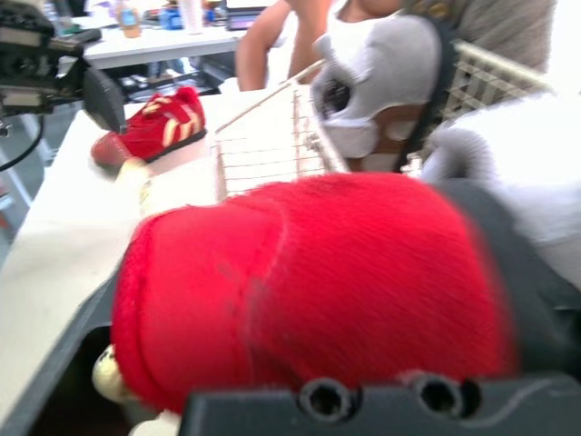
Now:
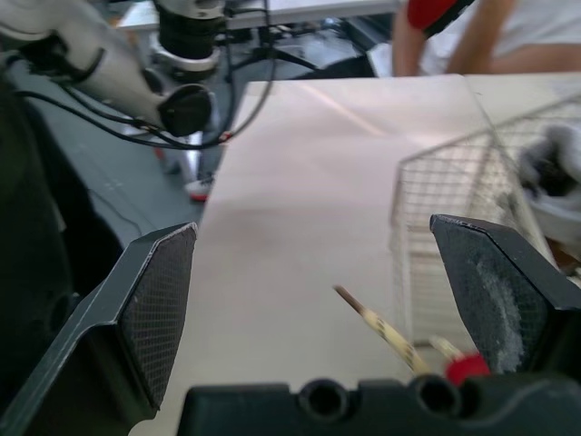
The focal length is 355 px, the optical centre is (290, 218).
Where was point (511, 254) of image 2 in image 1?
on the gripper
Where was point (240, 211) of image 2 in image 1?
[58, 236]
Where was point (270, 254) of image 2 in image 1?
[96, 274]
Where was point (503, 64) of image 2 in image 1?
hidden
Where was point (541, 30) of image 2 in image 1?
hidden
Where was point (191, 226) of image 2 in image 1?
moved
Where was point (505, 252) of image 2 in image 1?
on the gripper
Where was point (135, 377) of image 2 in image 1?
on the gripper
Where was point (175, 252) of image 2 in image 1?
on the gripper
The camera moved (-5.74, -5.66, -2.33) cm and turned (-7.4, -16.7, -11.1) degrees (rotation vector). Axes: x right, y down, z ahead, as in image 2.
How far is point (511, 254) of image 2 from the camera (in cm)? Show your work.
In image 1: it moves with the camera, so can't triangulate
Estimated depth ≈ 7.0 cm
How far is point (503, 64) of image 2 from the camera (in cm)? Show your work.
In image 1: hidden, so can't triangulate
Estimated depth ≈ 78.7 cm
